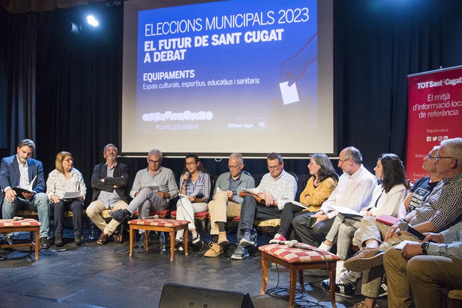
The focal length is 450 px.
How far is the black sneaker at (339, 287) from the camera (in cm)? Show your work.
Edge pixels: (322, 282), (354, 293)
True size parallel to the image plane ≈ 25.7 cm
Size in the image = √((354 - 322)² + (293 - 282)²) = 34 px
Depth = focal length · true size / size in the image = 450 · 25.7 / 34 = 340.1 cm
